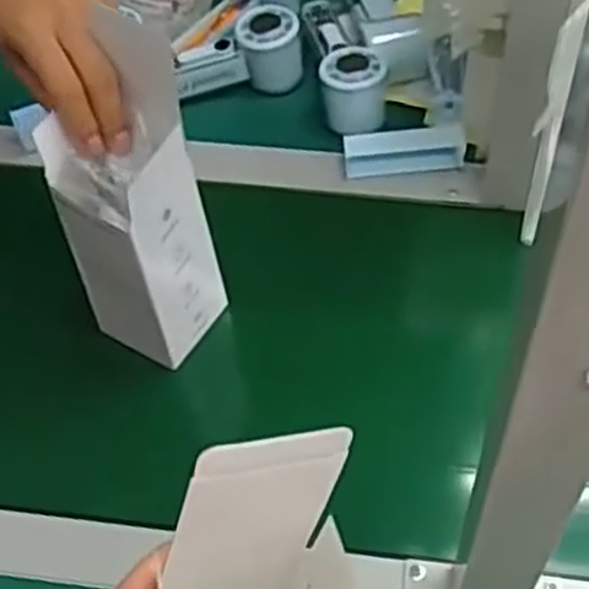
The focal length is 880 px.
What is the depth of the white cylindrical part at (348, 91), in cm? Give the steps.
Opposite edges: (352, 46), (352, 135)
True size ≈ 7.7 cm
Apparent size = 135 - 46 = 89 px
Distance from the camera = focal length * true size / apparent size = 880 * 7.7 / 89 = 76.1 cm
